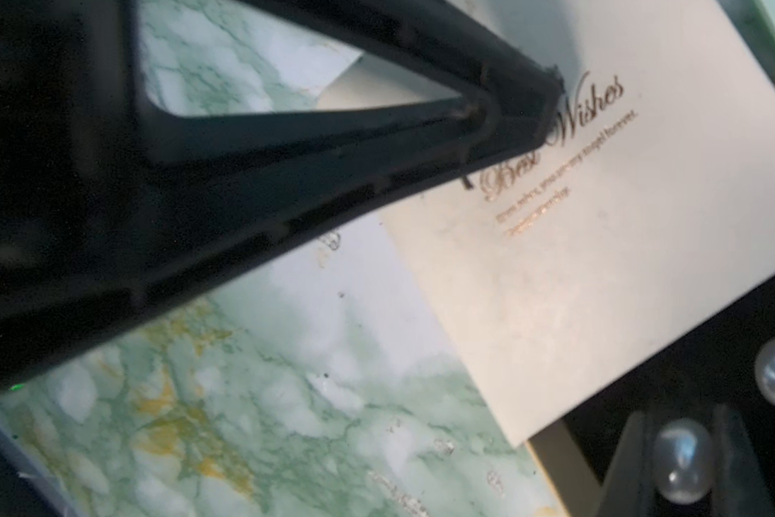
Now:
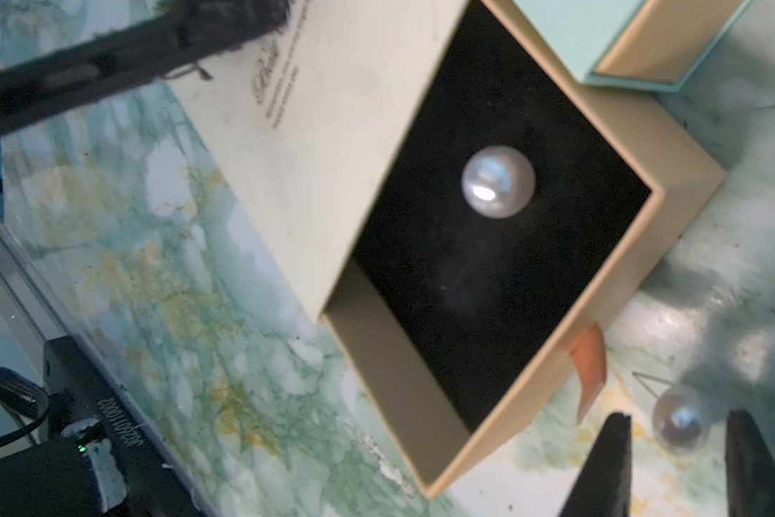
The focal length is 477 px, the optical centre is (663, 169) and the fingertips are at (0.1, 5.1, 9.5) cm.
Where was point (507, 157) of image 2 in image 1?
out of view
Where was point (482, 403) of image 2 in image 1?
out of view
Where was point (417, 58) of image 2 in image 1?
[758, 257]
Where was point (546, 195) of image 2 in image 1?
out of view
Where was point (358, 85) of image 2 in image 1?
[666, 249]
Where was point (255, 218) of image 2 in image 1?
[441, 311]
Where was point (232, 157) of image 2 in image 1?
[422, 238]
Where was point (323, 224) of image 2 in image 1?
[563, 357]
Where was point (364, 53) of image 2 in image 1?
[685, 223]
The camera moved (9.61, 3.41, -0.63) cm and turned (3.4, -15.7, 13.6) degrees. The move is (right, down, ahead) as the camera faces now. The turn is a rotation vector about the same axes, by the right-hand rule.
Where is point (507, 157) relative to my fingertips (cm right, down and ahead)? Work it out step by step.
In image 1: out of view, so can't triangulate
Depth ≈ 9.2 cm
Right of the camera = (x - centre x) · depth / focal length = (507 - 663) · 9.2 / 477 = -3.0 cm
Down from the camera = (y - centre y) · depth / focal length = (157 - 169) · 9.2 / 477 = -0.2 cm
From the fingertips = (right, down, depth) - fingertips = (-3.0, -0.2, 9.2) - (0.1, 5.1, 9.5) = (-3.1, -5.3, -0.3) cm
Is that point where the fingertips would close? no
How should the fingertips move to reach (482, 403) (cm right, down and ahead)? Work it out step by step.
In image 1: out of view, so can't triangulate
Depth ≈ 11.0 cm
Right of the camera ≈ -4.2 cm
Down from the camera ≈ 5.1 cm
From the fingertips = (right, down, depth) - fingertips = (-4.2, 5.1, 11.0) - (0.1, 5.1, 9.5) = (-4.3, 0.0, 1.5) cm
Is that point where the fingertips would close? maybe
